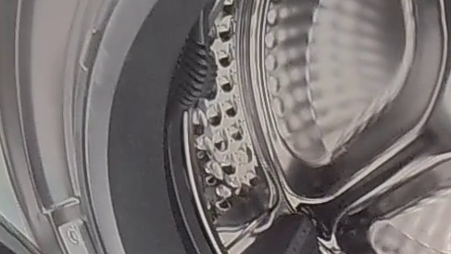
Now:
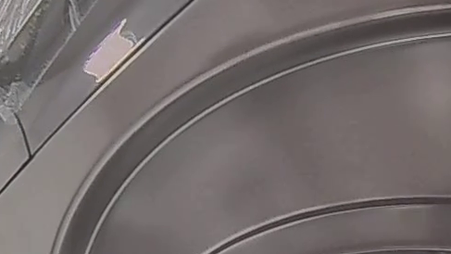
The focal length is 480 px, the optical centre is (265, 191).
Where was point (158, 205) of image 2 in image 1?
out of view
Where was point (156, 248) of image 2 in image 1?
out of view
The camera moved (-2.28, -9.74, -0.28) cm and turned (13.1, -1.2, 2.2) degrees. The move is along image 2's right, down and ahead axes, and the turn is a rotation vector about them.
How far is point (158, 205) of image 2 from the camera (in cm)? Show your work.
Same point in image 1: out of view, so can't triangulate
Depth ≈ 18.3 cm
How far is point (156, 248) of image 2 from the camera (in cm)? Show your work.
Same point in image 1: out of view, so can't triangulate
Depth ≈ 19.1 cm
